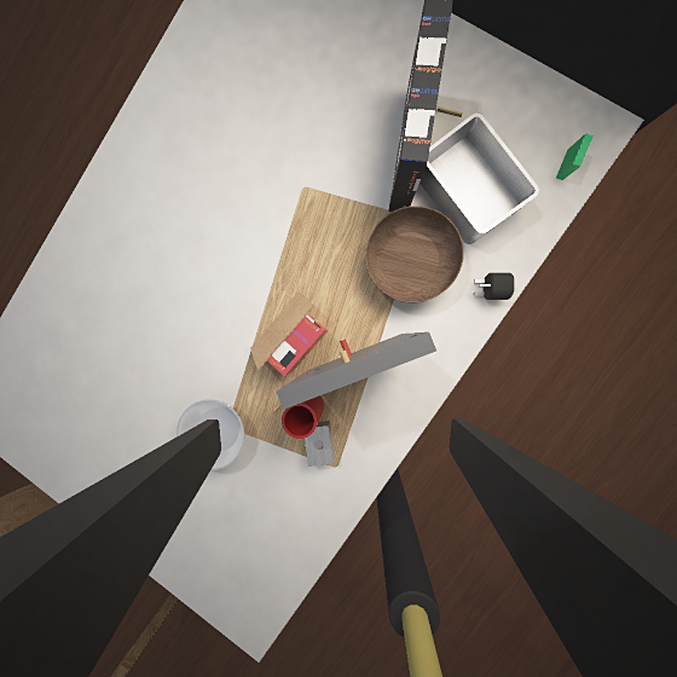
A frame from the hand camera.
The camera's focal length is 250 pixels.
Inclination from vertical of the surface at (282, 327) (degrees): 42°
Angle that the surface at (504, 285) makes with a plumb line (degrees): 87°
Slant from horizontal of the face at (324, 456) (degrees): 1°
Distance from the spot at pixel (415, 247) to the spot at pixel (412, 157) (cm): 15.2 centimeters
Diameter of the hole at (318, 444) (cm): 1.8 centimeters
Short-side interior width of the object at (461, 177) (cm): 10.2 centimeters
